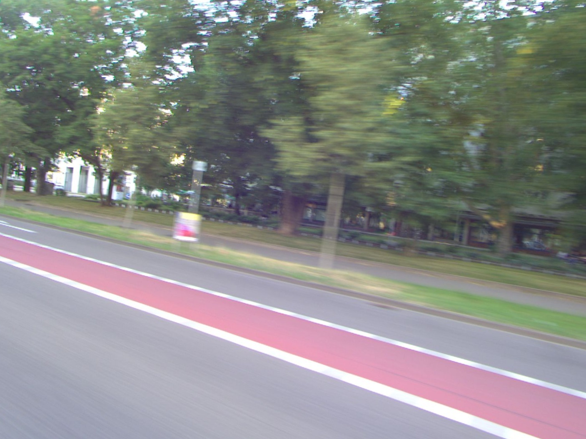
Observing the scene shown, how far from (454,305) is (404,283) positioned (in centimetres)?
253

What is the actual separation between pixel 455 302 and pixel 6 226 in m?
14.9

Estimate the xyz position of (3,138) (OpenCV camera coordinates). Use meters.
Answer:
(-15.03, -4.05, 20.46)

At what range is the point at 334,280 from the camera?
10.9m

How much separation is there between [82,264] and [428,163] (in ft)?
39.7

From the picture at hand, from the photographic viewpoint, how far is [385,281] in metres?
12.0

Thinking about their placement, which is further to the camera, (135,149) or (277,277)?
(135,149)

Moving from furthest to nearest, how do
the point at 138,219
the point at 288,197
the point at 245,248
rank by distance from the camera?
the point at 138,219 → the point at 288,197 → the point at 245,248

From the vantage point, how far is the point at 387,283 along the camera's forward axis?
1178cm

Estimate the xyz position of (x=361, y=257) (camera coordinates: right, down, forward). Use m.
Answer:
(2.64, 1.43, 16.17)

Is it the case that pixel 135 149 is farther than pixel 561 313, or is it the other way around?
pixel 135 149

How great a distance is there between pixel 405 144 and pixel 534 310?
6.73 m

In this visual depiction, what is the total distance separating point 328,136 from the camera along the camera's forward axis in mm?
10457

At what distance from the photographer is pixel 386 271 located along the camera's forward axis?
14118 millimetres

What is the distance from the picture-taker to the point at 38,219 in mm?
17216

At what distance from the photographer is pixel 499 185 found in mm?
15348

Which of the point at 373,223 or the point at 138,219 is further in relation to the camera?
the point at 373,223

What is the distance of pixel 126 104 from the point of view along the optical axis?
16261 millimetres

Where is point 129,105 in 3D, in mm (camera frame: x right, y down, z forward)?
(-6303, -4226, 15505)

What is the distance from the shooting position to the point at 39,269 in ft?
25.1

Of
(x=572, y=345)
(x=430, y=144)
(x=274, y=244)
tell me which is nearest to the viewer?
(x=572, y=345)

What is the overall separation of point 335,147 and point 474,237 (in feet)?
152

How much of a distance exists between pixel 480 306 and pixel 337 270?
14.7 ft
